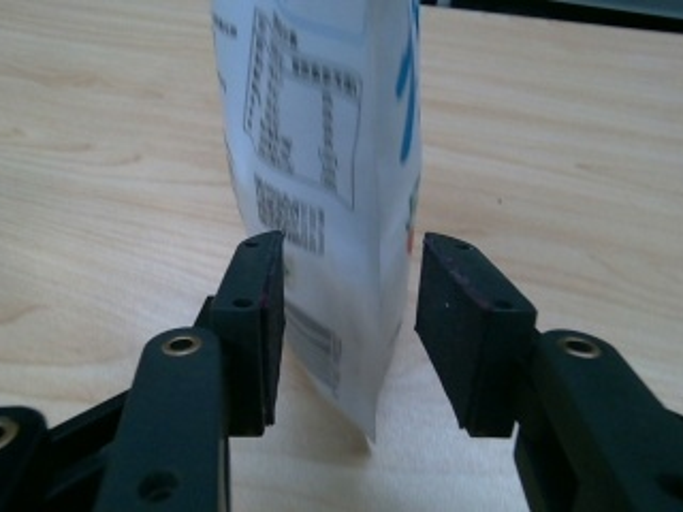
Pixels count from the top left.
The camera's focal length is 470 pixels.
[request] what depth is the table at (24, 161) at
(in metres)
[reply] 0.239m
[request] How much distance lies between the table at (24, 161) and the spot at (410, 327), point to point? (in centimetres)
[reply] 22.1cm
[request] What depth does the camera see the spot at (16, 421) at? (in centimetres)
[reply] 5.6cm
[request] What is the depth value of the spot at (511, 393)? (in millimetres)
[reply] 78mm
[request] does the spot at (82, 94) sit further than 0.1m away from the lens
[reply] yep
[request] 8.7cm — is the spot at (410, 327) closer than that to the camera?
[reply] nope
